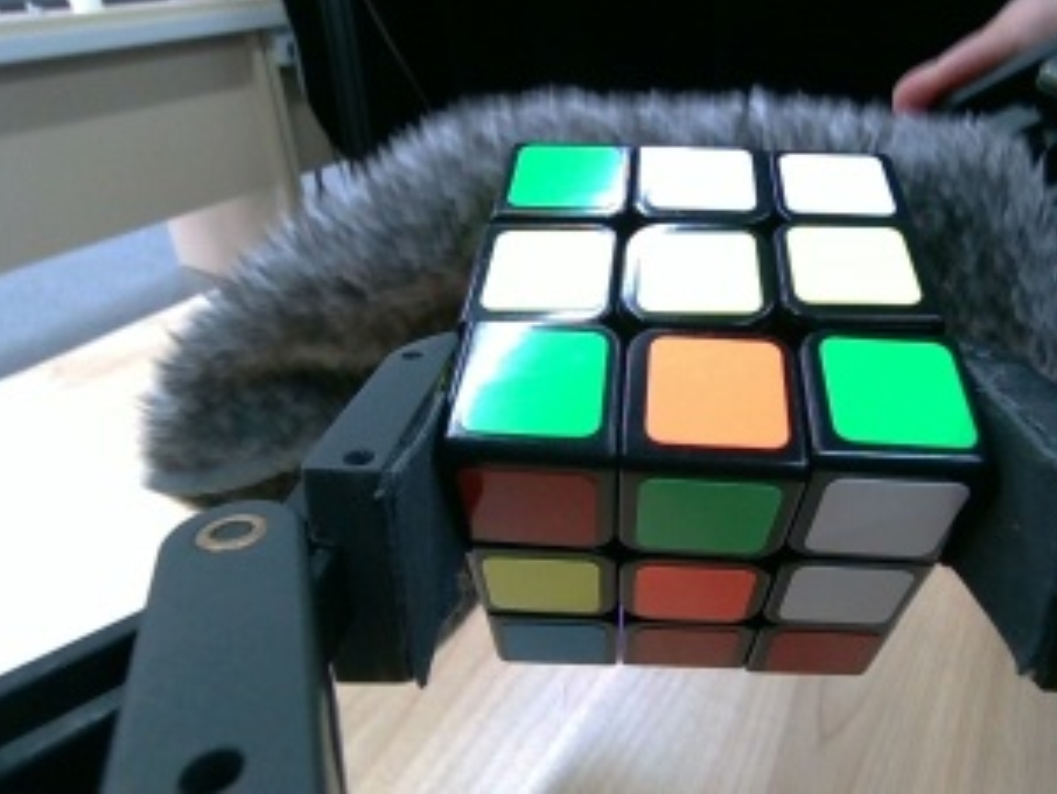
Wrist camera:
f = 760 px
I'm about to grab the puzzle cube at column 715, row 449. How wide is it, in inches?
2.2 inches

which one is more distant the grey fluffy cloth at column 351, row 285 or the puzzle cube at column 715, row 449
the grey fluffy cloth

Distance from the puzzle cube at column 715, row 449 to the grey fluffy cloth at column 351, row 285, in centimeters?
9.8 centimeters

